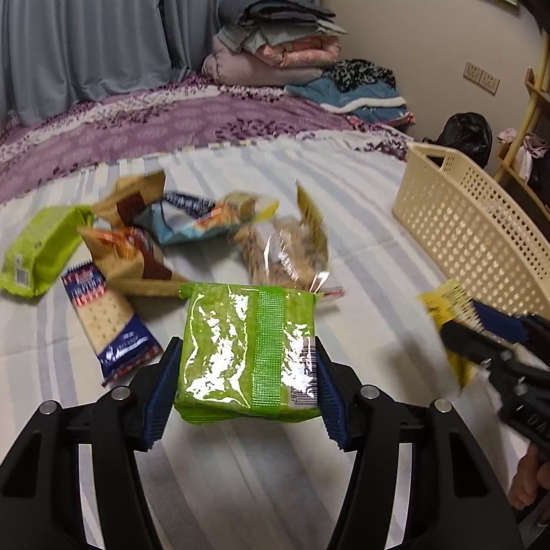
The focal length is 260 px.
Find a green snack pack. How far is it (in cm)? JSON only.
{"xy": [246, 351], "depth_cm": 10.0}
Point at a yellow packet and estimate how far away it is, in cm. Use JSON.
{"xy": [447, 309], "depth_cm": 12.9}
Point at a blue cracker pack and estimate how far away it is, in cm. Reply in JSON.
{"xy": [111, 313], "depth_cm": 18.8}
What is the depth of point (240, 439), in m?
0.152
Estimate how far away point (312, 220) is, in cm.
21.3
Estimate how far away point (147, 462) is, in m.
0.137
